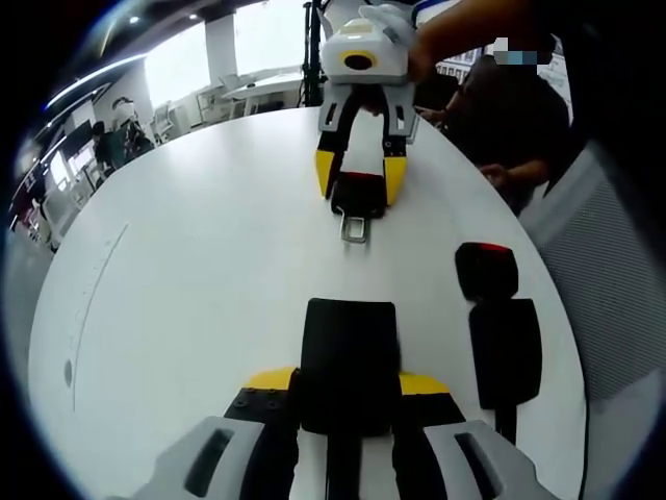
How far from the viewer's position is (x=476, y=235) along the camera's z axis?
0.19m

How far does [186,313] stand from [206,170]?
24.7 centimetres

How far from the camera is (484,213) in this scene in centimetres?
21.7

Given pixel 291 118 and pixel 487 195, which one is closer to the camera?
pixel 487 195

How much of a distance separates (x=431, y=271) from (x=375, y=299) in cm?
5.4

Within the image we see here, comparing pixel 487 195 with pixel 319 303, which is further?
pixel 487 195

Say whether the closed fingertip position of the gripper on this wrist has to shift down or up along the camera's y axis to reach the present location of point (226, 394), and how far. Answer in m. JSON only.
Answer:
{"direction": "down", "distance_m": 0.025}

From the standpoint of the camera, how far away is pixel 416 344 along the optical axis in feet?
0.44

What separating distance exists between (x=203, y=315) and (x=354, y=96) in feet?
0.81

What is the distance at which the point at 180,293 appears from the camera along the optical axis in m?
0.15

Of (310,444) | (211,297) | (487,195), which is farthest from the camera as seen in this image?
(487,195)

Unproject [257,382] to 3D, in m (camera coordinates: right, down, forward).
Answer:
(-0.038, 0.052, 0.083)

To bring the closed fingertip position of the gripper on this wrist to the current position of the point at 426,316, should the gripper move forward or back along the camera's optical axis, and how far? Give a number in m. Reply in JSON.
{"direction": "forward", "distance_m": 0.030}

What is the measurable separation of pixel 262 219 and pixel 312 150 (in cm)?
15.6

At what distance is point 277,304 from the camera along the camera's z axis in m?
0.15

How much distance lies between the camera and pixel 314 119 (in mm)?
391

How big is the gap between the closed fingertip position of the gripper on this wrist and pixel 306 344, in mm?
32

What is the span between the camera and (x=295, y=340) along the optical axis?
0.14 m

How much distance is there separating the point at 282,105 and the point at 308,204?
95.24 inches

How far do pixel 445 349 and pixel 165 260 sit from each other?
26.2 cm

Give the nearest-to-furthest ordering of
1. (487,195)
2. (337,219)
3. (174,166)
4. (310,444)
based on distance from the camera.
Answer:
1. (310,444)
2. (337,219)
3. (487,195)
4. (174,166)

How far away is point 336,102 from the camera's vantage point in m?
0.18

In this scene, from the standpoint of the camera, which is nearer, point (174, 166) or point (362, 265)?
point (362, 265)

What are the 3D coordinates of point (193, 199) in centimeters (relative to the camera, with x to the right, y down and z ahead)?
(-19.7, -8.6, 23.0)

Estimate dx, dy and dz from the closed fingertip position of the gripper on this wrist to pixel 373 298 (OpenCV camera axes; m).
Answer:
(0.017, -0.035, 0.039)

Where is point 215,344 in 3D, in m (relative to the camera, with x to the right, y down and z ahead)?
(-0.090, 0.056, 0.130)

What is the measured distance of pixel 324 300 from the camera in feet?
0.38
